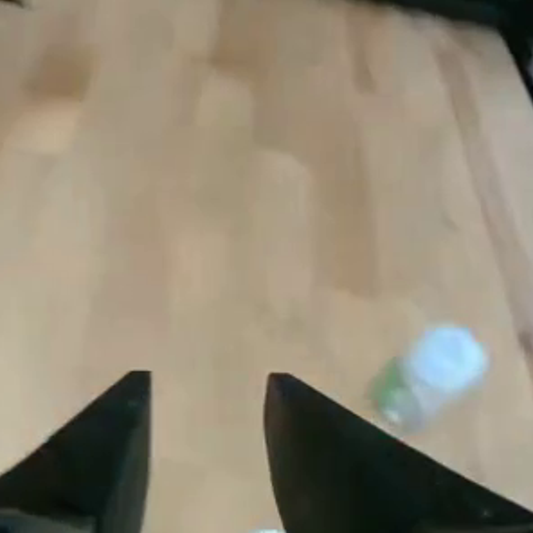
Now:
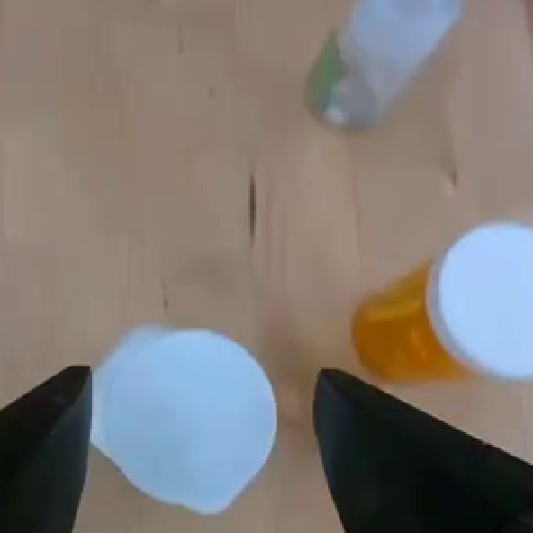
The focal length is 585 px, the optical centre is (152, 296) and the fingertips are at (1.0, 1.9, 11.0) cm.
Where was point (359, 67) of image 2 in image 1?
[411, 385]
